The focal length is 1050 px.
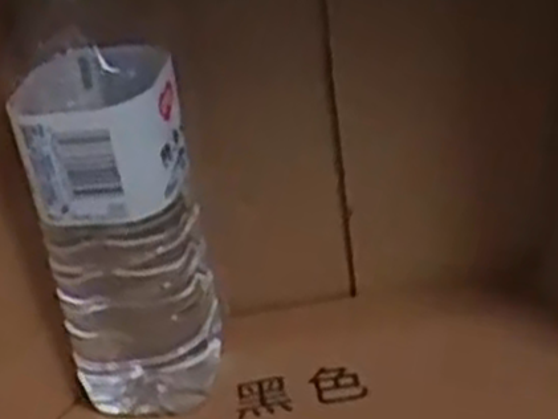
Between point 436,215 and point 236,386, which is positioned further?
point 436,215

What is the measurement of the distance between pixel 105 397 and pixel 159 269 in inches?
2.94

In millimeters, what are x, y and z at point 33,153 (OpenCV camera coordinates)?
(-93, -21, 397)

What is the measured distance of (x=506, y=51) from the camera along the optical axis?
16.66 inches

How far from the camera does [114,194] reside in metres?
0.399

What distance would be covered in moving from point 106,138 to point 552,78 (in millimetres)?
203

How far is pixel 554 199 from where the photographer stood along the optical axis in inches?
22.00

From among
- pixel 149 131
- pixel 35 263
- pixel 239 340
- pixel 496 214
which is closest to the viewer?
pixel 149 131

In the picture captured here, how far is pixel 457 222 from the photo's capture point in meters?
0.564

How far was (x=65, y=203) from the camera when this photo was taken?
40.6cm

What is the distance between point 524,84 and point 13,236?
8.92 inches

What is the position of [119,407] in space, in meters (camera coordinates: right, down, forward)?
(-0.071, 0.088, 0.470)

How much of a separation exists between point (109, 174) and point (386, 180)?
0.184 metres

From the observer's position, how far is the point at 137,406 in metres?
0.470

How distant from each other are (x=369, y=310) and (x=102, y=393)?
0.132m

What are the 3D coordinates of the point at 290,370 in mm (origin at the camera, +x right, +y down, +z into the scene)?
(5, 72, 473)

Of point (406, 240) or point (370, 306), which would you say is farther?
point (406, 240)

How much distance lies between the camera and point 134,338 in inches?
17.49

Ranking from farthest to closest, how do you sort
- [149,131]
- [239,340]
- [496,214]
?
[496,214], [239,340], [149,131]

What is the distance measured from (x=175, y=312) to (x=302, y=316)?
0.091 m

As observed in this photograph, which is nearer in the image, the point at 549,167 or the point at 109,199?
the point at 109,199

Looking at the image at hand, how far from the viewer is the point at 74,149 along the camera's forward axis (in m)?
0.390

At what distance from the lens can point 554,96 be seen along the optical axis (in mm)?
480
